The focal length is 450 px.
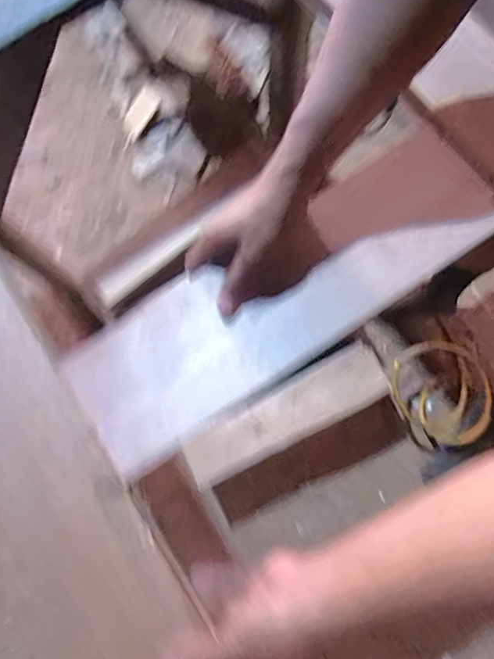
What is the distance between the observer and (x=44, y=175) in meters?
1.429

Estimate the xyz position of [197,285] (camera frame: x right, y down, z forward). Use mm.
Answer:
(-52, -46, 473)

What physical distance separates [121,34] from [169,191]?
21.89 inches

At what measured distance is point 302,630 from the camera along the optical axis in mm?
353

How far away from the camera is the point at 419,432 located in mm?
1166

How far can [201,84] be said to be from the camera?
1198 millimetres

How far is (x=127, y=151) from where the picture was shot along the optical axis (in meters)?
1.412

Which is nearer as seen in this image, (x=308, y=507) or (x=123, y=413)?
(x=123, y=413)

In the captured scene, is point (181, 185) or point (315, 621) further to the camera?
point (181, 185)

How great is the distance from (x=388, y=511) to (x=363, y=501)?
0.859 meters

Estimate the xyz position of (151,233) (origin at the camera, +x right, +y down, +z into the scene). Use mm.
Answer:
(-248, -249, 1164)

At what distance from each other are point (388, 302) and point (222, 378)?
0.184 metres

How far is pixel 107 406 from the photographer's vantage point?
1.467ft

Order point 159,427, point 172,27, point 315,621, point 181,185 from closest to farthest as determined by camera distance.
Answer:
point 315,621 < point 159,427 < point 172,27 < point 181,185

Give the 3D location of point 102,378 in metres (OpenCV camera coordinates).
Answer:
(-0.147, 0.050, 0.454)

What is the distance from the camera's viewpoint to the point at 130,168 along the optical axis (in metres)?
1.407

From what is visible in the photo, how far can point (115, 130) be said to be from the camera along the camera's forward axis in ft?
4.654

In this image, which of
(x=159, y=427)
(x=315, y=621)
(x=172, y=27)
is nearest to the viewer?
(x=315, y=621)

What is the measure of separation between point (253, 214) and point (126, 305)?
816 mm

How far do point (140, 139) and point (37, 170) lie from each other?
1.104 feet

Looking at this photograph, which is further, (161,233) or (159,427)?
(161,233)

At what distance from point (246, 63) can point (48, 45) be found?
81.9cm

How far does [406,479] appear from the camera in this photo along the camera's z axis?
1.137 metres
